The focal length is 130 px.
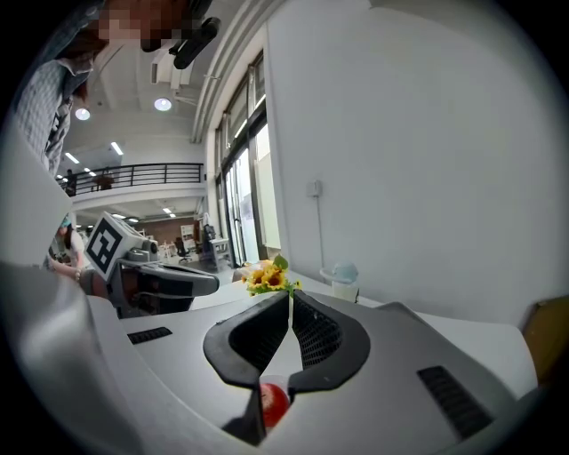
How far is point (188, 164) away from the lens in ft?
14.537

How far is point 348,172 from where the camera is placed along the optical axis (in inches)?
22.56

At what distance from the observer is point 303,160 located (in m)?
0.780

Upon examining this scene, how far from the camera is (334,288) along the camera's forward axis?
0.378 metres

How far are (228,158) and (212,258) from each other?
2.811 metres

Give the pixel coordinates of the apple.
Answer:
[273,403]

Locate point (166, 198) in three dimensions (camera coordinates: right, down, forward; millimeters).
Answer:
(-4934, -1078, 4231)

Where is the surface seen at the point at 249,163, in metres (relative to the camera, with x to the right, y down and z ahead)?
(-0.631, -0.980, 1.950)

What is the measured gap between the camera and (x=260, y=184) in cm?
191.7

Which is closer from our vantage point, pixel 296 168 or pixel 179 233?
pixel 296 168

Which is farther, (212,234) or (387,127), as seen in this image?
(212,234)

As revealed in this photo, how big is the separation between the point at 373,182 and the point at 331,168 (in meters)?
0.233

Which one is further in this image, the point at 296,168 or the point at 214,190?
the point at 214,190

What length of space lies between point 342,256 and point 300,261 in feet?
1.107

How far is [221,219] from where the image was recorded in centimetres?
407.9

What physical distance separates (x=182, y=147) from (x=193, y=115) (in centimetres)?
137.1

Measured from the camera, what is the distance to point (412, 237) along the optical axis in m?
0.400

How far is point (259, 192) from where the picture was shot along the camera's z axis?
76.61 inches
